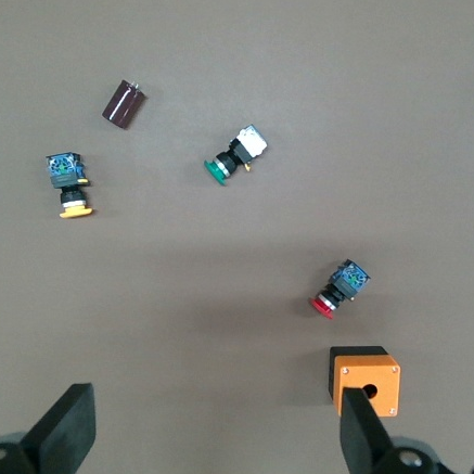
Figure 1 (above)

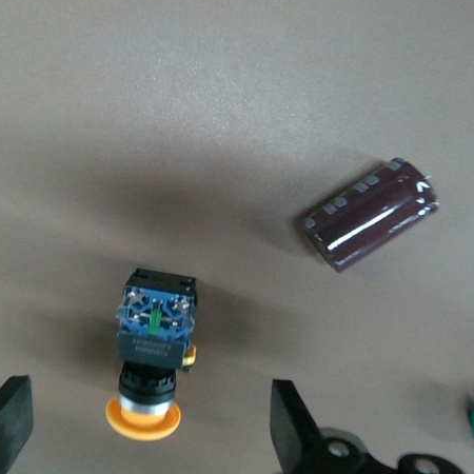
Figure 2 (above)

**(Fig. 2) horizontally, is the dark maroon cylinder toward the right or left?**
Right.

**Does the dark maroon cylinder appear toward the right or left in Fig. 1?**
Left.

